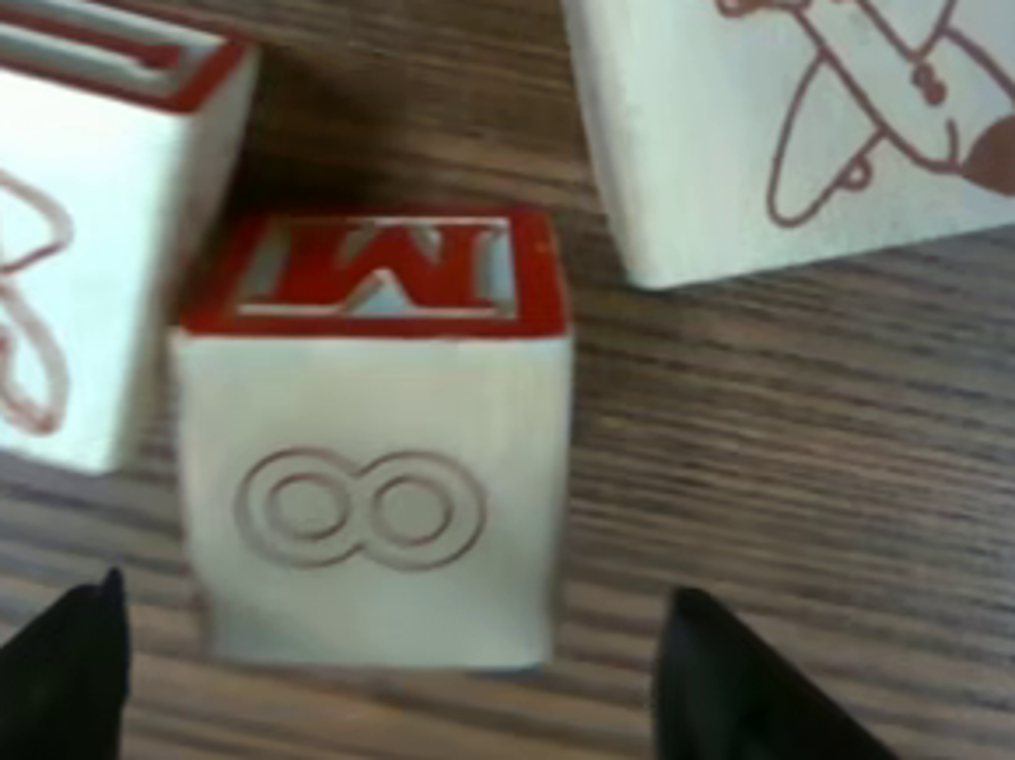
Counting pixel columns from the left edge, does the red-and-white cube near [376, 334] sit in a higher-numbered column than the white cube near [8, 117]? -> yes
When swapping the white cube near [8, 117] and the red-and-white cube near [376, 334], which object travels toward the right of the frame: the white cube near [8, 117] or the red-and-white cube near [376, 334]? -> the white cube
